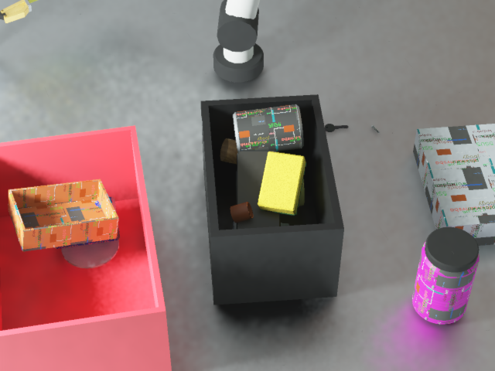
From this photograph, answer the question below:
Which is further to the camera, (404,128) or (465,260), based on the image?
(404,128)

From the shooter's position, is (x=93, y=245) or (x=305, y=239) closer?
(x=305, y=239)

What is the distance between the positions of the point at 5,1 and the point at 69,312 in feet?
2.782

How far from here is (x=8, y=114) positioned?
1.941 meters

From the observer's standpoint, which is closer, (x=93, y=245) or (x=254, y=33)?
(x=93, y=245)

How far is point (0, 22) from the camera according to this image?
83.93 inches

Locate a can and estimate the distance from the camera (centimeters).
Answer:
(269, 129), 166.3 centimeters

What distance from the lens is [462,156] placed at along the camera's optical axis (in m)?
1.784

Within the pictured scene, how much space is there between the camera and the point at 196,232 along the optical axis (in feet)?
5.718

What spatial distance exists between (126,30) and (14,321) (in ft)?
2.440

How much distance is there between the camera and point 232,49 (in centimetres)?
195.0

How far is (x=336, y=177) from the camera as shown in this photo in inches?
72.08

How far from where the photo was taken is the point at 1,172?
168.5cm

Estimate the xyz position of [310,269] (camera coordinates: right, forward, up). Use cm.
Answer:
(9.8, 159.2, -13.1)

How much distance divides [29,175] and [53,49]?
1.485 feet

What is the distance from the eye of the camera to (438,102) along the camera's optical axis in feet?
6.450

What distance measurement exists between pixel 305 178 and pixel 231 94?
0.262 meters

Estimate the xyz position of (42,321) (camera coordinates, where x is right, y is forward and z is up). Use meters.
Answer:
(-0.324, 1.613, -0.216)

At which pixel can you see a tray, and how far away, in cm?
(62, 215), 164.3 cm
